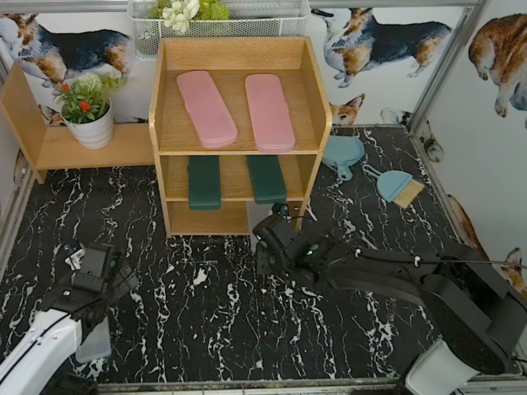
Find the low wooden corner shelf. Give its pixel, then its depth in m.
(48, 147), 1.117 m
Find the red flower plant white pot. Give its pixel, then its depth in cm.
(87, 108), 99.2 cm
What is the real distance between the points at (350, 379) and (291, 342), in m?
0.128
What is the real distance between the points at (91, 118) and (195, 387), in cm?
64.5
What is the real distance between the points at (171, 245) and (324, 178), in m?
0.465
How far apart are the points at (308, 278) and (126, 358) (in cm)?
42.7
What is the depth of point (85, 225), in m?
1.036
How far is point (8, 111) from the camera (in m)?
0.911
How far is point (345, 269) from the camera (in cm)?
60.9
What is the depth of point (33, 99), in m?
1.078
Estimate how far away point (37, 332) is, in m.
0.540
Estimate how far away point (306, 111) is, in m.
0.827
